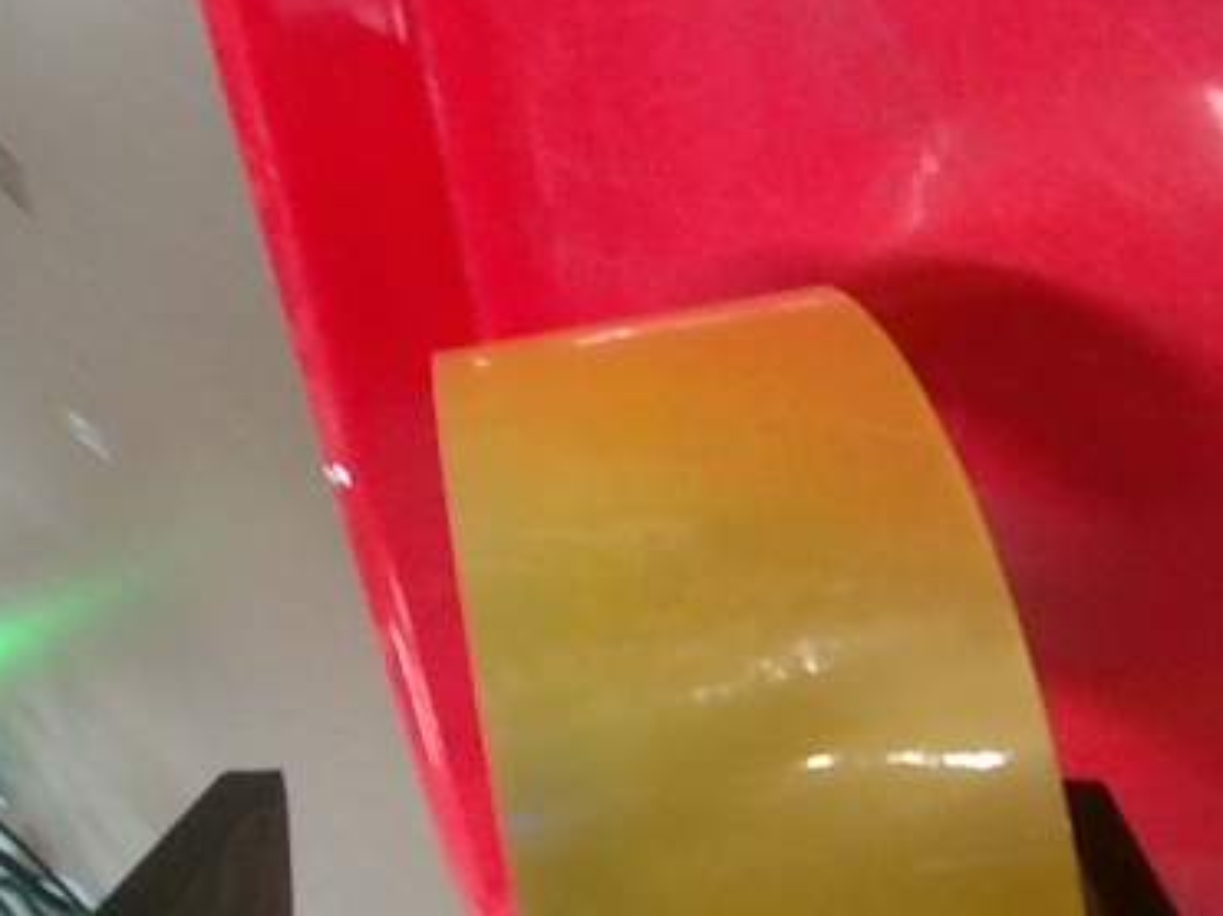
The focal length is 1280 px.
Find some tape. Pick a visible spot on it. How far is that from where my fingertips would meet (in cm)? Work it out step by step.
Where the fingertips would meet: pixel (679, 808), depth ≈ 16.4 cm
Tape: pixel (802, 901), depth ≈ 11.2 cm
Forward = object depth − fingertip depth = 11.2 − 16.4 = -5.2 cm
Right of the fingertips ≈ 1.4 cm
Down from the fingertips ≈ -1.1 cm
Straight-line distance = √(forward² + right² + down²) = √((-5.2)² + 1.4² + (-1.1)²) = 5.5 cm
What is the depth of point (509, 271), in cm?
24.4
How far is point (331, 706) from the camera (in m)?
0.425
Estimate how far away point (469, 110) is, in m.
0.232
